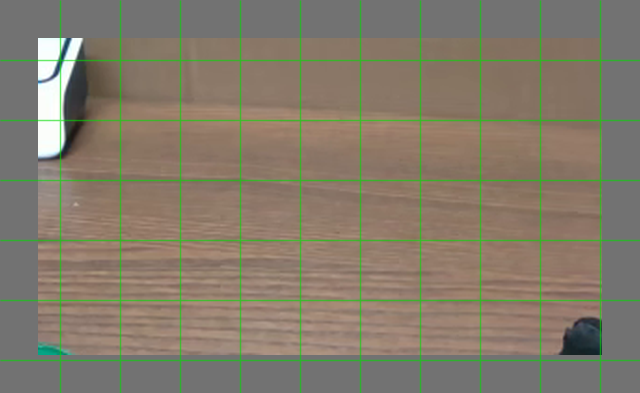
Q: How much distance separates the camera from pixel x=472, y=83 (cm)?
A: ~60.7 cm.
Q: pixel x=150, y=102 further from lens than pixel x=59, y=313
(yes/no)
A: Yes.
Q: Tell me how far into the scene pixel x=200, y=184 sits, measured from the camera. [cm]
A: ~49.6 cm.
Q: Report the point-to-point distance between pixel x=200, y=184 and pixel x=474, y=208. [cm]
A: ~21.9 cm.
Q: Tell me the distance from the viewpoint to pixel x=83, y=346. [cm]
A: ~34.1 cm.
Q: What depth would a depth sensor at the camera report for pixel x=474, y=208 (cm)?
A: ~48.2 cm.
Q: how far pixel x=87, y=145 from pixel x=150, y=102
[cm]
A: ~11.1 cm.
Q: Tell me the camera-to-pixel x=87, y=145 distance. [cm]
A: ~54.5 cm.
